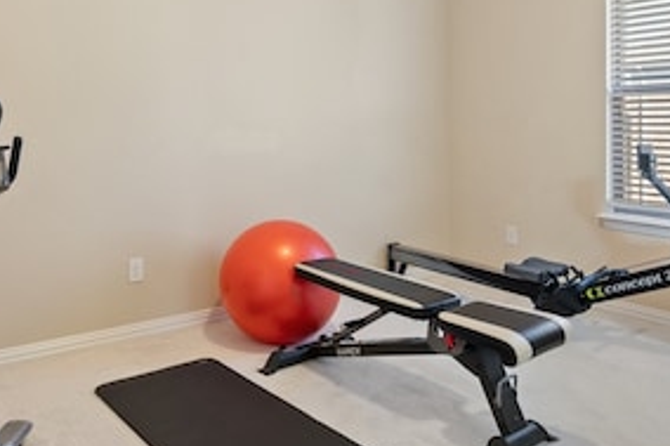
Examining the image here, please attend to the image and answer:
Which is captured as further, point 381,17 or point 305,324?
point 381,17

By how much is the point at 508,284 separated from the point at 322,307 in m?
0.95

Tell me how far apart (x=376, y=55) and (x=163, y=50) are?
159 centimetres

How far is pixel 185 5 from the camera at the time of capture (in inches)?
141

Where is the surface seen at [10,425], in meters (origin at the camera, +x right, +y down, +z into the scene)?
(-1.20, 0.73, 2.51)

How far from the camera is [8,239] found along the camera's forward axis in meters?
3.17

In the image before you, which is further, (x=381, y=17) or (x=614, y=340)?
(x=381, y=17)

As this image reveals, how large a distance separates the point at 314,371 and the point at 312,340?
1.02 feet

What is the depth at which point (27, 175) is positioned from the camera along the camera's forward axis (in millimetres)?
3192

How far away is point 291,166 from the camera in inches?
164

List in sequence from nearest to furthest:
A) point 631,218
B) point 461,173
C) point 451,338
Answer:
1. point 451,338
2. point 631,218
3. point 461,173

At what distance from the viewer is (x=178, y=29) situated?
358 cm

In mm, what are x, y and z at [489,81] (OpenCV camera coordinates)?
(1089, -1021, 4667)

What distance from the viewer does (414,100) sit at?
4.79 metres

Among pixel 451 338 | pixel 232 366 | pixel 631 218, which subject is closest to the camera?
pixel 451 338

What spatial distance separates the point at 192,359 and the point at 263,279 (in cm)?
53

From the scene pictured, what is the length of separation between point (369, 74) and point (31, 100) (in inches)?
88.1

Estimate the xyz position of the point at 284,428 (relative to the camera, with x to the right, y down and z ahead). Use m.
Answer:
(-0.20, 0.76, 2.66)

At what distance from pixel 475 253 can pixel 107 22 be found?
3.03m

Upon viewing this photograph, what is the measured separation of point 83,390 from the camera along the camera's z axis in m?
2.96

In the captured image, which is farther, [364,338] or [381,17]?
[381,17]

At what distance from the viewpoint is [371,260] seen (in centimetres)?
473

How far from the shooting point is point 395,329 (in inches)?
152
